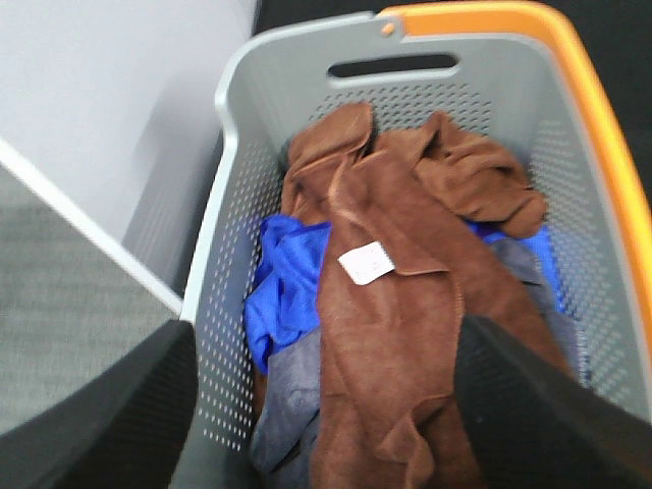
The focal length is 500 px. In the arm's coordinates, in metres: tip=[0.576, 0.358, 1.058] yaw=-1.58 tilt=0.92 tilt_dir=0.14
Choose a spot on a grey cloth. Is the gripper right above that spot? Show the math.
Grey cloth: at (290, 408)
Going straight down, the gripper lands at: (381, 459)
Gap right in the image ≈ -0.066 m
Gap up in the image ≈ 0.039 m
Image right, in the arm's axes = (cos(yaw), sin(yaw)) = (cos(-1.58), sin(-1.58)) = (-0.009, -1.000)
Image up, in the arm's axes = (-sin(yaw), cos(yaw)) = (1.000, -0.009)
Move = gap right × image right + gap up × image up = -0.066 × (-0.009, -1.000) + 0.039 × (1.000, -0.009) = (0.040, 0.066) m
Target = tip + move = (0.576, 0.358) + (0.040, 0.066) = (0.616, 0.424) m
Length of the move = √(0.040² + 0.066²) = 0.077 m
Lined up (within 0.02 m)? 0.077 ≥ 0.02, so no
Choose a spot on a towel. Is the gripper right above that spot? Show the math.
Towel: at (396, 326)
Going straight down, the gripper lands at: (381, 459)
Gap right in the image ≈ 0.014 m
Gap up in the image ≈ 0.087 m
Image right, in the arm's axes = (cos(yaw), sin(yaw)) = (cos(-1.58), sin(-1.58)) = (-0.009, -1.000)
Image up, in the arm's axes = (-sin(yaw), cos(yaw)) = (1.000, -0.009)
Move = gap right × image right + gap up × image up = 0.014 × (-0.009, -1.000) + 0.087 × (1.000, -0.009) = (0.087, -0.015) m
Target = tip + move = (0.576, 0.358) + (0.087, -0.015) = (0.663, 0.343) m
Length of the move = √(0.087² + (-0.015)²) = 0.088 m
Lined up (within 0.02 m)? 0.088 ≥ 0.02, so no
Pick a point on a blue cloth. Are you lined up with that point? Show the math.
Blue cloth: at (285, 275)
Going straight down, the gripper lands at: (381, 459)
Gap right in the image ≈ -0.075 m
Gap up in the image ≈ 0.145 m
Image right, in the arm's axes = (cos(yaw), sin(yaw)) = (cos(-1.58), sin(-1.58)) = (-0.009, -1.000)
Image up, in the arm's axes = (-sin(yaw), cos(yaw)) = (1.000, -0.009)
Move = gap right × image right + gap up × image up = -0.075 × (-0.009, -1.000) + 0.145 × (1.000, -0.009) = (0.146, 0.074) m
Target = tip + move = (0.576, 0.358) + (0.146, 0.074) = (0.722, 0.432) m
Length of the move = √(0.146² + 0.074²) = 0.164 m
Lined up (within 0.02 m)? 0.164 ≥ 0.02, so no
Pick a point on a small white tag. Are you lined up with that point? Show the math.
Small white tag: at (365, 262)
Going straight down, the gripper lands at: (381, 459)
Gap right in the image ≈ -0.005 m
Gap up in the image ≈ 0.132 m
Image right, in the arm's axes = (cos(yaw), sin(yaw)) = (cos(-1.58), sin(-1.58)) = (-0.009, -1.000)
Image up, in the arm's axes = (-sin(yaw), cos(yaw)) = (1.000, -0.009)
Move = gap right × image right + gap up × image up = -0.005 × (-0.009, -1.000) + 0.132 × (1.000, -0.009) = (0.132, 0.004) m
Target = tip + move = (0.576, 0.358) + (0.132, 0.004) = (0.708, 0.362) m
Length of the move = √(0.132² + 0.004²) = 0.132 m
Lined up (within 0.02 m)? 0.132 ≥ 0.02, so no
